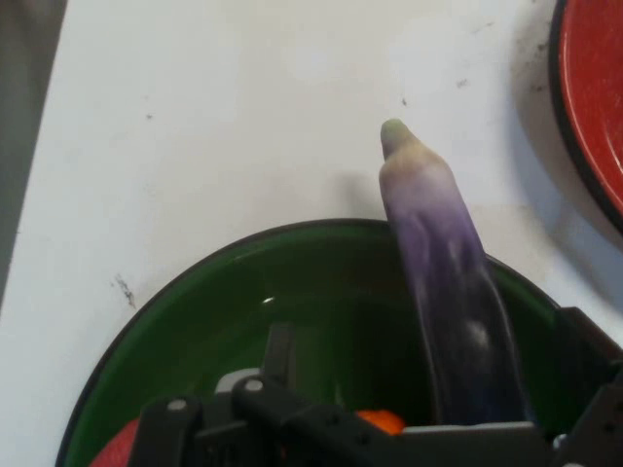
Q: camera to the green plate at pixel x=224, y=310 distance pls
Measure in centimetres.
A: Around 26.2 centimetres.
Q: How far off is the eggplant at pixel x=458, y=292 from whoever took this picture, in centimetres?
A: Somewhere near 18.1 centimetres.
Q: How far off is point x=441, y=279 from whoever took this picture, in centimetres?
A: The camera is 18.5 centimetres from point x=441, y=279.
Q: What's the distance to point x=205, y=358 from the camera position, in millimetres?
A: The camera is 260 millimetres from point x=205, y=358.
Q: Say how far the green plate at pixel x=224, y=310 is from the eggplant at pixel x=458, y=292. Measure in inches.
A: Approximately 4.6 inches.
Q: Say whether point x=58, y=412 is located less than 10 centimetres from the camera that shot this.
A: No.
